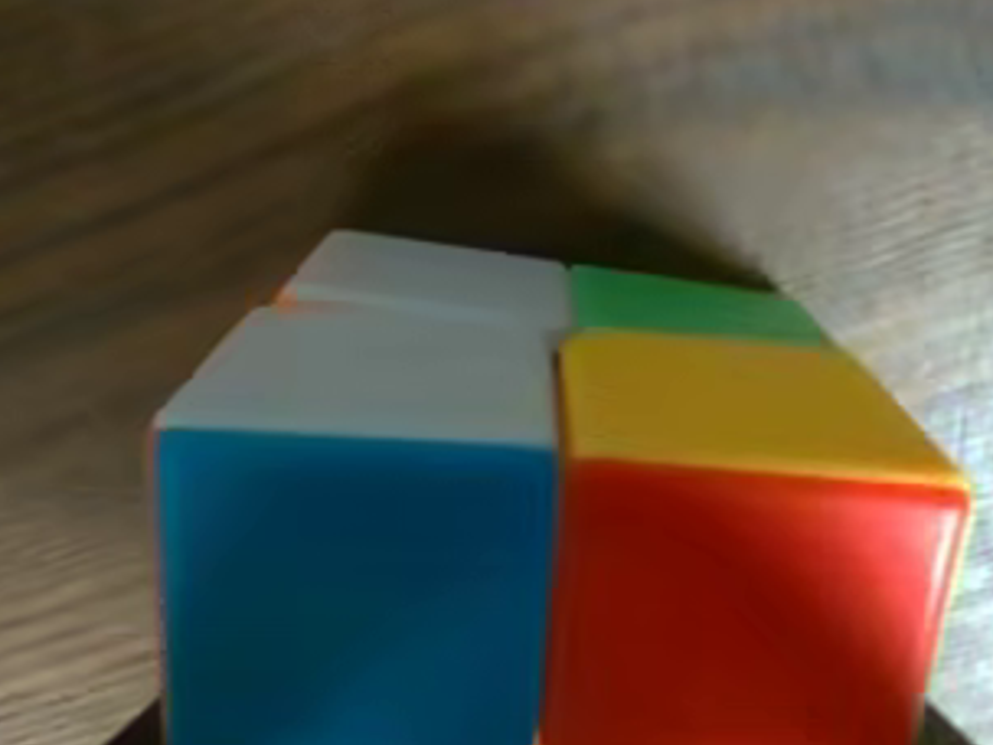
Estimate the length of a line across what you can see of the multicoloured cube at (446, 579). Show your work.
Physical size ≈ 5.0 cm
Edge pixels: (164, 579), (952, 579)
Apparent size = 952 - 164 = 788 px
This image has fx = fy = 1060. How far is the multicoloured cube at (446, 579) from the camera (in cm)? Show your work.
Depth = focal length × physical size / apparent size = 1060 × 5.0 / 788 = 6.7 cm
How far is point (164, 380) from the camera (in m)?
0.12
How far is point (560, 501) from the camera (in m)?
0.07
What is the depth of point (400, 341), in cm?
8.2
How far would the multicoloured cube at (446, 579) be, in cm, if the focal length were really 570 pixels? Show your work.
Depth = focal length × physical size / apparent size = 570 × 5.0 / 788 = 3.6 cm
